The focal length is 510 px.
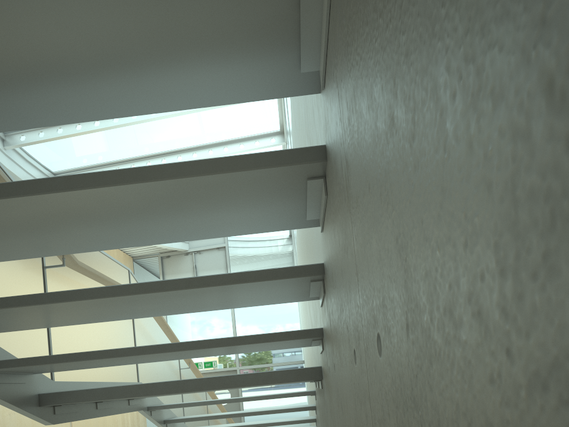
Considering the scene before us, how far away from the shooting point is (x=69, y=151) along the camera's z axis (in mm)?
9579

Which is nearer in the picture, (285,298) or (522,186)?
(522,186)

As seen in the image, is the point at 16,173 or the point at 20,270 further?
the point at 16,173

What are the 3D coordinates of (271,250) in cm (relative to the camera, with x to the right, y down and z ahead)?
(-38, 105, 1494)

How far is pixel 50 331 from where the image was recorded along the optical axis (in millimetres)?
2839

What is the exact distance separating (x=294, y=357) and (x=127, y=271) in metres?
10.2

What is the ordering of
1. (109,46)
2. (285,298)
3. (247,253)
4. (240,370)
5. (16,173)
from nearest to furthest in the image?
1. (109,46)
2. (285,298)
3. (16,173)
4. (240,370)
5. (247,253)

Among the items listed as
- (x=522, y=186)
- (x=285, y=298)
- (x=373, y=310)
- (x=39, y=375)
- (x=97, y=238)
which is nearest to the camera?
(x=522, y=186)

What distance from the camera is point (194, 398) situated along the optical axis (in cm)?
617

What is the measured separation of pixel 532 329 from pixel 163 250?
15.1 meters

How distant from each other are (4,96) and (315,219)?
0.85 meters

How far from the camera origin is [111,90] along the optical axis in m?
1.19

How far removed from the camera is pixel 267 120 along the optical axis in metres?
9.86

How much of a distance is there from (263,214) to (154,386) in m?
1.45

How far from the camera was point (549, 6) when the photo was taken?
22 centimetres

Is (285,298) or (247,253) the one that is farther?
(247,253)

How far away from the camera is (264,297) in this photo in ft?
6.34

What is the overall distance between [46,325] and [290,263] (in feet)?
42.1

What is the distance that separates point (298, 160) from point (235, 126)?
8.75 meters

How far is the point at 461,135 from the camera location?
0.32 m

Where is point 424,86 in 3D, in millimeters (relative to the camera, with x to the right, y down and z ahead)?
(98, -84, 396)

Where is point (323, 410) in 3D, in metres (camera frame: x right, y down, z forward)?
(0.23, 1.13, 2.83)

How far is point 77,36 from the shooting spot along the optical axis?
104 centimetres
